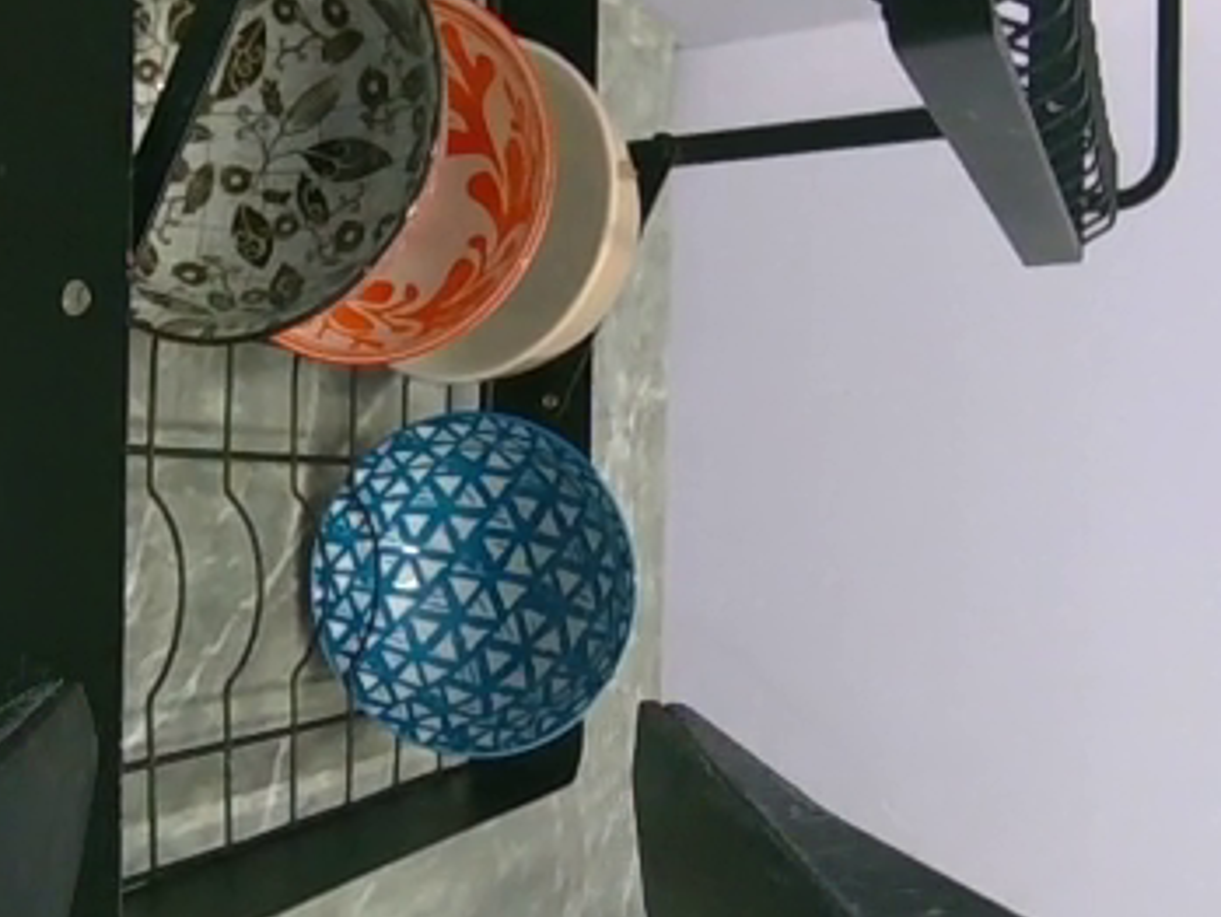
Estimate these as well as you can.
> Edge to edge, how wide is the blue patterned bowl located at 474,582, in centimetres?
11.6cm.
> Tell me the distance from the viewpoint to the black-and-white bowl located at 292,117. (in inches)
15.3in.
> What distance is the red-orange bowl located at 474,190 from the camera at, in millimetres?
437mm.
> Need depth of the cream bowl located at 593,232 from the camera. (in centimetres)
42.9cm.
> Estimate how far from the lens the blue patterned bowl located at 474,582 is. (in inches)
19.0in.
